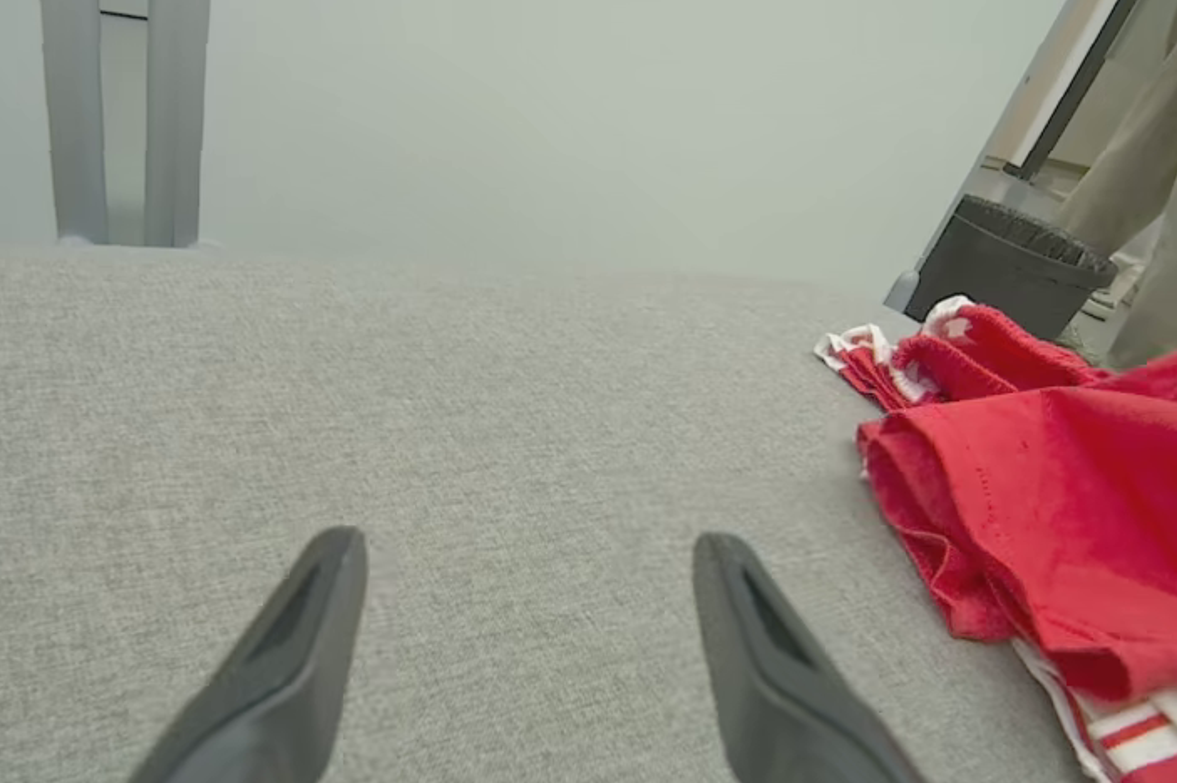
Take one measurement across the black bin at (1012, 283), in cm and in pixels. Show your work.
Actual size: about 22.7 cm
Edge pixels: (930, 251), (1078, 310)
Size in pixels = sqrt((1078 - 930)^2 + (310 - 251)^2) = 159 px
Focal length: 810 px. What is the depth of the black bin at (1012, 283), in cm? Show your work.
Depth = focal length * actual size / size in pixels = 810 * 22.7 / 159 = 115.6 cm
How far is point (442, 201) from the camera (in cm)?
69.4
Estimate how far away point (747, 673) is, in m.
0.081
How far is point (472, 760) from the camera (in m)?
0.170
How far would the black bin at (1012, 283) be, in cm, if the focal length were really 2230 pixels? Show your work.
Depth = focal length * actual size / size in pixels = 2230 * 22.7 / 159 = 318.4 cm
